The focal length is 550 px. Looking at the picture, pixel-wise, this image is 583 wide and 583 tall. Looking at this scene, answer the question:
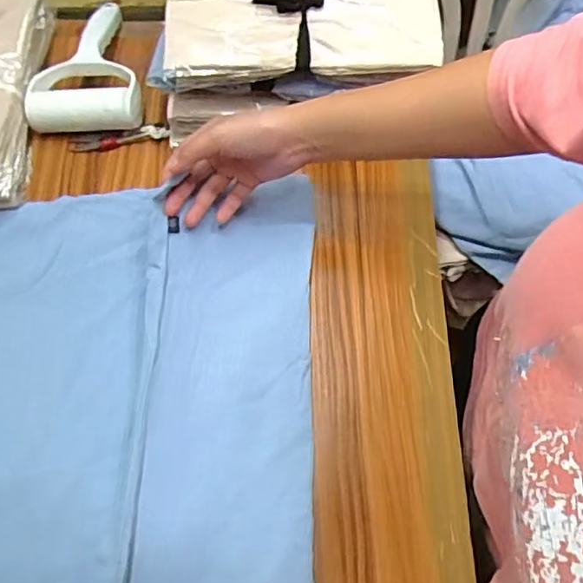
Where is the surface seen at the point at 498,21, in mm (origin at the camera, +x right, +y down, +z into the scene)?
(380, -497, 999)

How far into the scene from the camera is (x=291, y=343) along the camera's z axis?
1.595 feet

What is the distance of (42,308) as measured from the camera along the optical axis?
51.3 cm

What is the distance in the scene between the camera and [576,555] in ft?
0.674

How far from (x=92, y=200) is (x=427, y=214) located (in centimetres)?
34.3

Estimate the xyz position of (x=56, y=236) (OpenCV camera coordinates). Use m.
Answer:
(-0.232, -0.054, 0.541)

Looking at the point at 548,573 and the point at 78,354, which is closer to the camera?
the point at 548,573

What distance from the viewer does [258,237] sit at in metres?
0.533

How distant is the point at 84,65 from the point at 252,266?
11.23 inches

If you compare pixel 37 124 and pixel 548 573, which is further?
pixel 37 124

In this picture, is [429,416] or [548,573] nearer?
[548,573]

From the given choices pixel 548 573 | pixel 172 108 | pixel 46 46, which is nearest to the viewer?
pixel 548 573

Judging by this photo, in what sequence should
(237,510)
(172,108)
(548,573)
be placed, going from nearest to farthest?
(548,573) → (237,510) → (172,108)

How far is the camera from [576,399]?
227 millimetres

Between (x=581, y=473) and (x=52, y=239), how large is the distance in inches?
19.39

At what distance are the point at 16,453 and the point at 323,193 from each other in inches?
14.46

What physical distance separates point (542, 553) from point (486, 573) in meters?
0.273

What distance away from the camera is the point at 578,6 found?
0.977m

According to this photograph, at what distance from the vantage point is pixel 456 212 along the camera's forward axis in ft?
2.589

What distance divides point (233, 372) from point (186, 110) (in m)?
0.266

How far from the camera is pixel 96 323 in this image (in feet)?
1.670

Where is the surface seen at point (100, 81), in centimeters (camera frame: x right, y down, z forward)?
(-20.7, -22.7, 59.3)

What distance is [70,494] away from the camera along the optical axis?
44.7cm
